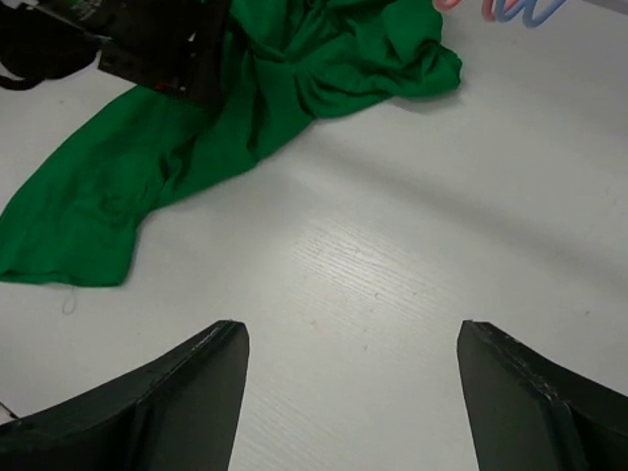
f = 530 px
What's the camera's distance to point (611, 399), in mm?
80 millimeters.
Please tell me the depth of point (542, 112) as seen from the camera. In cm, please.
53.9 centimeters.
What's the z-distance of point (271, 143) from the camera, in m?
0.563 meters.
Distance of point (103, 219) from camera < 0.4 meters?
Nope.
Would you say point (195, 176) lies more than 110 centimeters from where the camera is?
Nope.
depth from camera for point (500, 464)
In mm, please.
102 millimeters.
